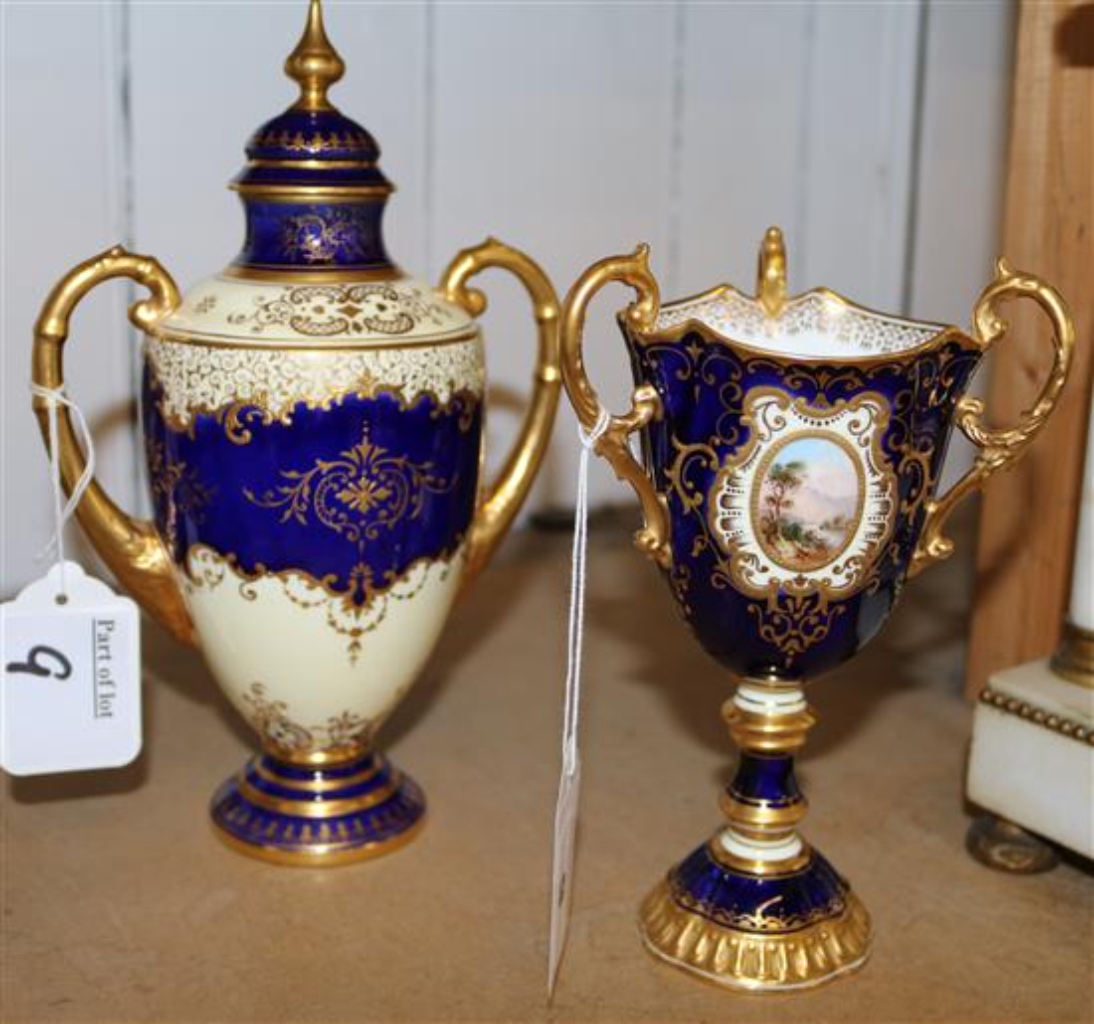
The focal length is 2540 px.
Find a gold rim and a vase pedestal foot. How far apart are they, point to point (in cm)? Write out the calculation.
Gold rim: pixel (311, 346), depth: about 53.6 cm
Vase pedestal foot: pixel (756, 923), depth: about 53.4 cm
Gap in the image plane: about 15.3 cm
Depth gap = 53.6 - 53.4 = 0.2 cm
Total distance = sqrt(gap in the image plane^2 + depth gap^2) = sqrt(15.3^2 + 0.2^2) = 15.3 cm
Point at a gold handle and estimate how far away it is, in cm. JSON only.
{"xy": [96, 506], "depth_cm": 57.1}
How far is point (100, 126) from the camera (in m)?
0.692
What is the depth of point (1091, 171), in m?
0.633
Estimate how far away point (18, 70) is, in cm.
67.1
